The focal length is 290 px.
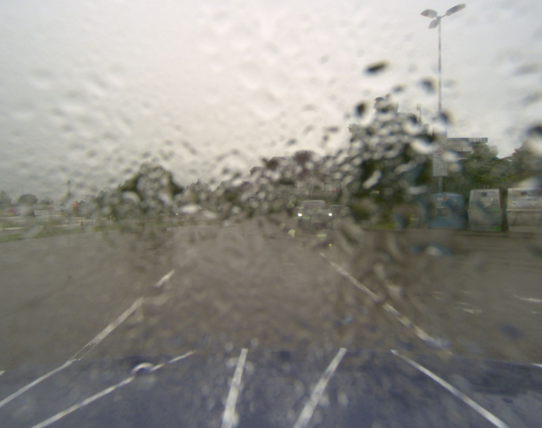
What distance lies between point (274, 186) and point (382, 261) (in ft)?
126

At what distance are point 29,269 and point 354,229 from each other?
13932 mm

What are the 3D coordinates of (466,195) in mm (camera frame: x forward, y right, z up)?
(14232, 8852, 888)

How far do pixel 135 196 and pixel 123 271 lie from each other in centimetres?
1907

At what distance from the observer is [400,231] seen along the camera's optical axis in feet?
47.1

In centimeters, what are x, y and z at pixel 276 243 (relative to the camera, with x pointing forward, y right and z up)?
(1133, 16, -114)

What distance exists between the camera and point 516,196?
11.7 m

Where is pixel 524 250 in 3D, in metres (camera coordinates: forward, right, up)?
(9.55, 7.53, -1.05)

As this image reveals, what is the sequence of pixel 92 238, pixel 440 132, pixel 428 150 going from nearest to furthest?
pixel 92 238, pixel 440 132, pixel 428 150

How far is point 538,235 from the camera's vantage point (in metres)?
11.5

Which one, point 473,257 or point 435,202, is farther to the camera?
point 435,202

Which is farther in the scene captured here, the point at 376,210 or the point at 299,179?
the point at 299,179

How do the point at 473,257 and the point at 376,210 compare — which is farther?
the point at 376,210

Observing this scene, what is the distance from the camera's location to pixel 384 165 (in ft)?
54.4

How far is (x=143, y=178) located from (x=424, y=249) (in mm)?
20851

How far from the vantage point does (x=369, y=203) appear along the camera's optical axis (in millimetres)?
39782

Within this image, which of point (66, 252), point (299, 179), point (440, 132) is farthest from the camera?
point (299, 179)

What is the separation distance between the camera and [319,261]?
317 inches

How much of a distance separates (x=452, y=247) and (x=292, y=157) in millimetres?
55750

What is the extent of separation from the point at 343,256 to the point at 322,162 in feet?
199

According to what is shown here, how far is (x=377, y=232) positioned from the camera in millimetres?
14336

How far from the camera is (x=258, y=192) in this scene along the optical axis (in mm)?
54858

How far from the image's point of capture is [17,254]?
8.98 metres
